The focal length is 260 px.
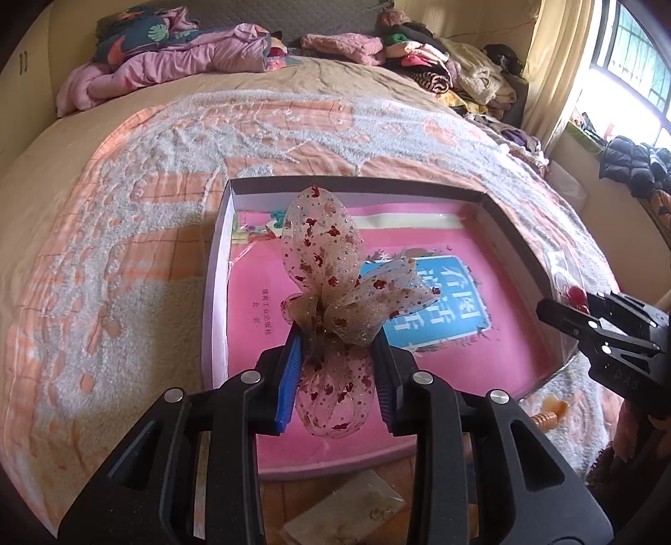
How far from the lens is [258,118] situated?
15.59 inches

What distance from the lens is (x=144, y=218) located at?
21.6cm

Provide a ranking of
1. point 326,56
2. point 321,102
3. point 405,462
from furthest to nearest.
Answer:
point 326,56, point 321,102, point 405,462

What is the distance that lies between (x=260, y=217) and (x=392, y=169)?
0.665 feet

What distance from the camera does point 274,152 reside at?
0.32m

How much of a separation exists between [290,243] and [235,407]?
0.240 ft

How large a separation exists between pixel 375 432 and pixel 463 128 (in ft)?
2.42

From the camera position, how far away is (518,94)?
3.620ft

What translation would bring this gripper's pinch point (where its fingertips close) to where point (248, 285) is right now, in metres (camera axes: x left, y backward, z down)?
(0.064, -0.057, -0.021)

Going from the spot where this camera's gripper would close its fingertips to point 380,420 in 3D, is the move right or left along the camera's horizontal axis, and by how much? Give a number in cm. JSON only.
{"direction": "right", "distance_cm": 2.9}

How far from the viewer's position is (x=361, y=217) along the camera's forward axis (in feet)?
0.84

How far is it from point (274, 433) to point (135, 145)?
49.0 centimetres

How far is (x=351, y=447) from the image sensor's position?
0.417 ft

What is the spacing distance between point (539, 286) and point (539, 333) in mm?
50

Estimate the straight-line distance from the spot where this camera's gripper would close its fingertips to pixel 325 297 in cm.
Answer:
3.3

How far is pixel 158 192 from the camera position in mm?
243

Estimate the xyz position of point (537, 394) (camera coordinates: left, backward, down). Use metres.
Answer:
(-0.184, -0.159, 0.116)

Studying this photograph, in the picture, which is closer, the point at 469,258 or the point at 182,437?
the point at 182,437

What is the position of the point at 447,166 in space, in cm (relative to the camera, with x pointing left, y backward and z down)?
(-19.0, -38.3, -16.9)

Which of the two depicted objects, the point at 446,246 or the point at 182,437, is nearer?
the point at 182,437

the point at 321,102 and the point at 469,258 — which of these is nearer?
the point at 469,258

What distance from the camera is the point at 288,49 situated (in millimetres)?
1194

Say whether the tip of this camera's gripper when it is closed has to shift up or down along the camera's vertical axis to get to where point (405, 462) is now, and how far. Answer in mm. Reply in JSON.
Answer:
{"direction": "down", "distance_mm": 87}

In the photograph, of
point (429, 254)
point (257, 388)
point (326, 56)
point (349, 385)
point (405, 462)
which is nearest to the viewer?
point (257, 388)

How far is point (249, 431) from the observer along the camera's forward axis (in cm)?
5.5

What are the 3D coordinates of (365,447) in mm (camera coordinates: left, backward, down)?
(-18, -128, 109)

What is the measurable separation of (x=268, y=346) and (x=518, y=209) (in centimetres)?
41.9
